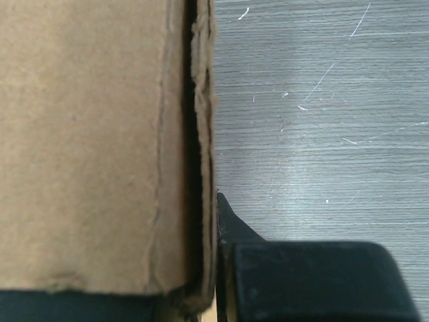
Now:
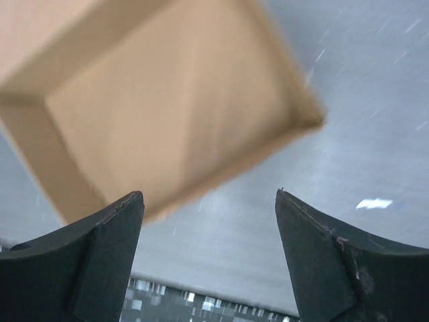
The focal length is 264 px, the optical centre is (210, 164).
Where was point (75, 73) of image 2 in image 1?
out of view
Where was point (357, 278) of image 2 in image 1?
on the gripper
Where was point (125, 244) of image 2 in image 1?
on the gripper
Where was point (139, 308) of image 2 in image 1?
out of view
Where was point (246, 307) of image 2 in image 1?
out of view
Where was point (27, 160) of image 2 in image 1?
out of view
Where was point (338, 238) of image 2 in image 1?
on the gripper
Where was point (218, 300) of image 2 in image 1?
out of view
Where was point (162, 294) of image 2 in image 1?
out of view
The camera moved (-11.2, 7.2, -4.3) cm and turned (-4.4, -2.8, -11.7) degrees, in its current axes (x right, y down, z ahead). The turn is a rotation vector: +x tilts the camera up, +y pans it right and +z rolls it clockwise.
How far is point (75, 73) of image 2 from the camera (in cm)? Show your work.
Same point in image 1: out of view, so can't triangulate
Depth: about 29.1 cm
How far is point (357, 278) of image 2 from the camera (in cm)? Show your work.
Same point in image 1: it moves with the camera, so can't triangulate
Depth: about 6.6 cm
